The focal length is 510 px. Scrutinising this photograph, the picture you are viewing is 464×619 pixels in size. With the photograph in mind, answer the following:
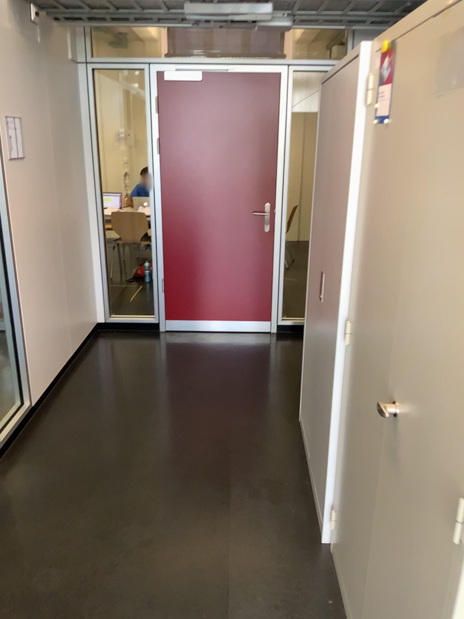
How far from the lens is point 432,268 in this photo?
1.06m

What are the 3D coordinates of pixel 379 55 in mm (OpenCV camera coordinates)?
(417, -693, 1442)

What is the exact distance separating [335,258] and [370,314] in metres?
0.73

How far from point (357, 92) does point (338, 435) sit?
122 cm

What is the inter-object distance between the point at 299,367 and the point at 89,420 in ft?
4.26

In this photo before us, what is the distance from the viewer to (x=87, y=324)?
420cm

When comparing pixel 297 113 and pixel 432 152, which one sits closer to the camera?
pixel 432 152

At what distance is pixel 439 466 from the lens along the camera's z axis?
39.5 inches

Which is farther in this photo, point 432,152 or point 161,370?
point 161,370

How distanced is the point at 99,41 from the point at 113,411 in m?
2.71

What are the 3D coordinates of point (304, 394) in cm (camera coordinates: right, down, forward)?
(37, 46, 260)

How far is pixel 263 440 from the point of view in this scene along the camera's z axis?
2850mm

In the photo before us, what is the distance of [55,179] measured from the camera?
336cm

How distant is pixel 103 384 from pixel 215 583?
1.80 meters

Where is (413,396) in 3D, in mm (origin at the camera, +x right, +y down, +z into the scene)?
(419, 216, 1181)

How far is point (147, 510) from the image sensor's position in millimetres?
2289

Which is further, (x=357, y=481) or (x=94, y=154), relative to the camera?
(x=94, y=154)

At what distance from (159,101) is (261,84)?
2.57ft

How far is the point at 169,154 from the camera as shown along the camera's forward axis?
407 centimetres

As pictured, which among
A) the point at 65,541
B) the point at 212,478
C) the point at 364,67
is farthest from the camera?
the point at 212,478

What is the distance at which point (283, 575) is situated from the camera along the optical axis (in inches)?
77.0

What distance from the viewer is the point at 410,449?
3.90 feet

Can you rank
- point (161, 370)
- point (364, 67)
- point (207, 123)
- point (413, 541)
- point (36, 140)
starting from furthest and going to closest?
point (207, 123), point (161, 370), point (36, 140), point (364, 67), point (413, 541)
